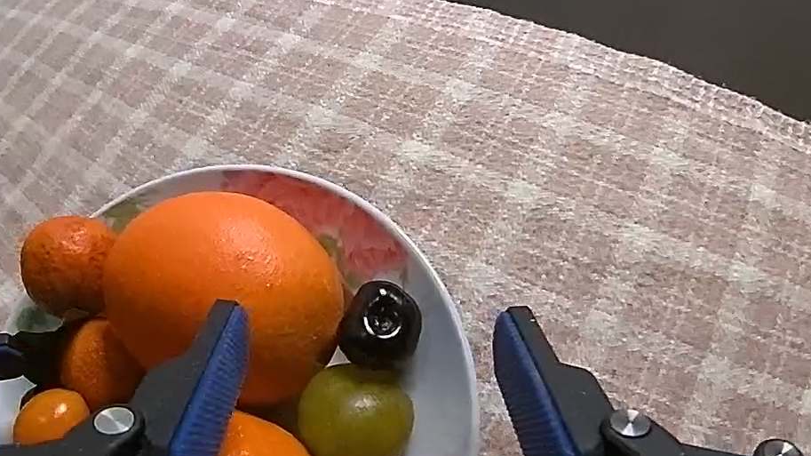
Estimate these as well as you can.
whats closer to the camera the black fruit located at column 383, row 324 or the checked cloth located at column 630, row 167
the black fruit
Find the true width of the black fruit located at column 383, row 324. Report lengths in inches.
approx. 0.8 inches
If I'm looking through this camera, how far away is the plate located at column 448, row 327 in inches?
approx. 6.0 inches
